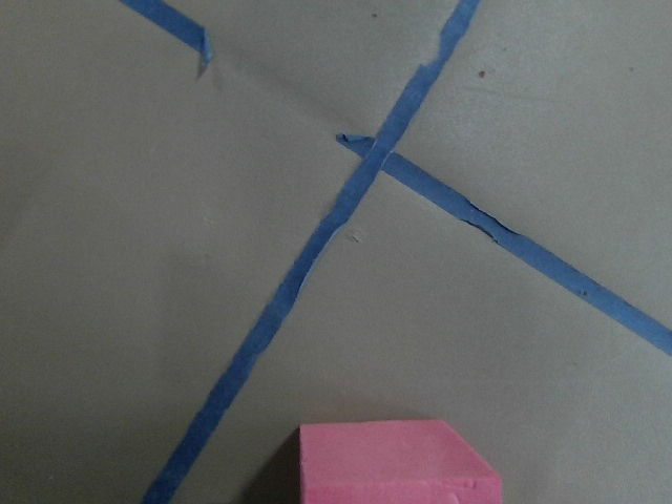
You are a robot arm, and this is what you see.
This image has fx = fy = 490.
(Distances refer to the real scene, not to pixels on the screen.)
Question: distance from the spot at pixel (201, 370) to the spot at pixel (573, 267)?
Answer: 17.1 centimetres

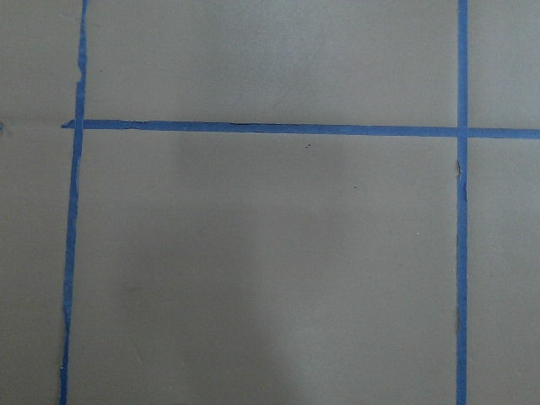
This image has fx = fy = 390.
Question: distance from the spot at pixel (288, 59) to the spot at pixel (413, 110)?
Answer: 14.0 centimetres

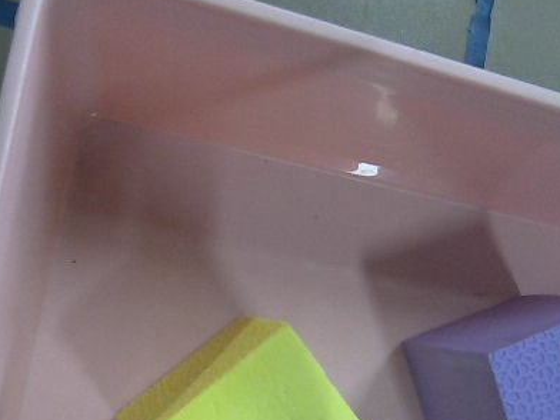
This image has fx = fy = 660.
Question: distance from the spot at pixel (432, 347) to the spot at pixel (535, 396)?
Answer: 4.2 centimetres

